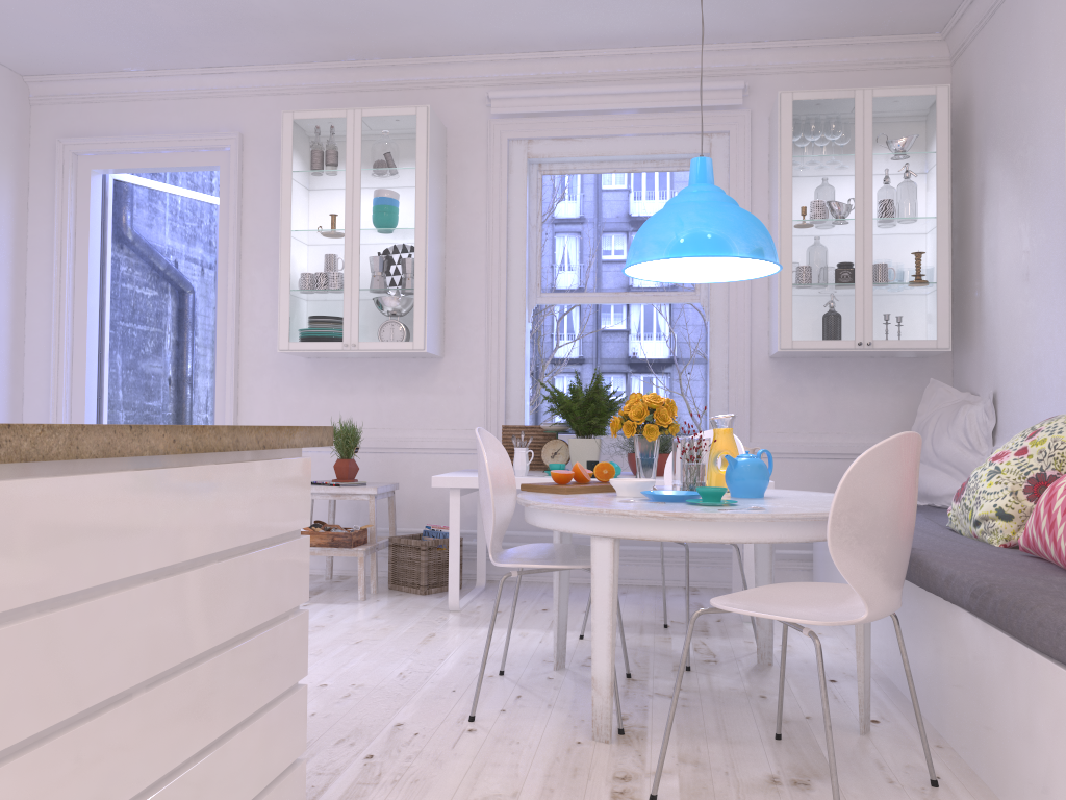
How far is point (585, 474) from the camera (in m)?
3.155
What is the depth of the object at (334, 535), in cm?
457.4
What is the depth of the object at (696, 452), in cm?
294.0
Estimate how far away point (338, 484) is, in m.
4.824
